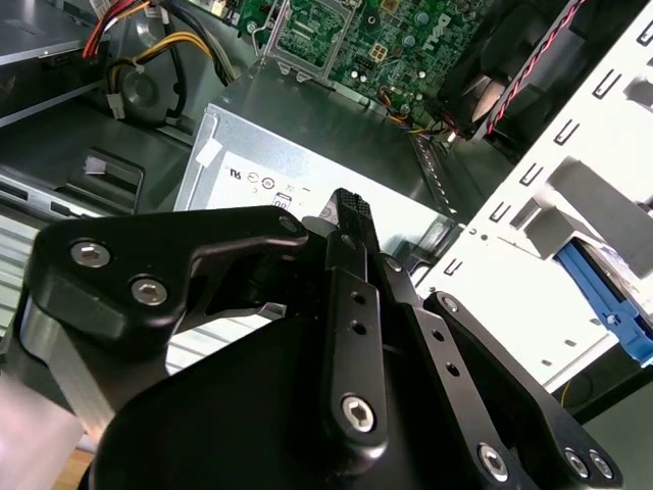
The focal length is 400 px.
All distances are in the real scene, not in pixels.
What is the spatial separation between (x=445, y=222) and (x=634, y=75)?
99 mm

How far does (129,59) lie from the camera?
0.280 metres

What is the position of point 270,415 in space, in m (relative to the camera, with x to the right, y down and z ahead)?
(-0.009, 0.029, 0.066)

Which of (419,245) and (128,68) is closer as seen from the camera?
(419,245)

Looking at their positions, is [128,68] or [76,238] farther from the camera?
[128,68]

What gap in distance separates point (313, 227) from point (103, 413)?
8.3 cm

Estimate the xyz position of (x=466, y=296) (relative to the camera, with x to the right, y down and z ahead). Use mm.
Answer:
(157, 59, 447)

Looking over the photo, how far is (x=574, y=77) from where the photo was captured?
0.168 metres

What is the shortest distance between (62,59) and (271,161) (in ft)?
0.564

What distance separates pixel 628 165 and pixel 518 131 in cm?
24.1

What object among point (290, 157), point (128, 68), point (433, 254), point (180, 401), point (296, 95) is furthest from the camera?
point (128, 68)

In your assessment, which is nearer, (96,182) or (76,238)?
(76,238)

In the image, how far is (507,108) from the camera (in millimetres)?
184

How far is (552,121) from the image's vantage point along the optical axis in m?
0.170

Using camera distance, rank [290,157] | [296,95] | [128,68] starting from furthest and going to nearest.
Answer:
1. [128,68]
2. [296,95]
3. [290,157]

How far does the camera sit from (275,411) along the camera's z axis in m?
0.067

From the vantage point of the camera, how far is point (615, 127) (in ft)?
1.097

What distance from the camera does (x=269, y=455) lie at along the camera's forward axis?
0.060m

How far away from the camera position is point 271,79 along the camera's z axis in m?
0.264

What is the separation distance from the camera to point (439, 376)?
7.9 centimetres

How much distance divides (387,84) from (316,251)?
0.235 meters

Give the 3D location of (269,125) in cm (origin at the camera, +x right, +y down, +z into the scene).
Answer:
(-2.8, -5.9, 20.1)

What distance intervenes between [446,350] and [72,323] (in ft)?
0.241
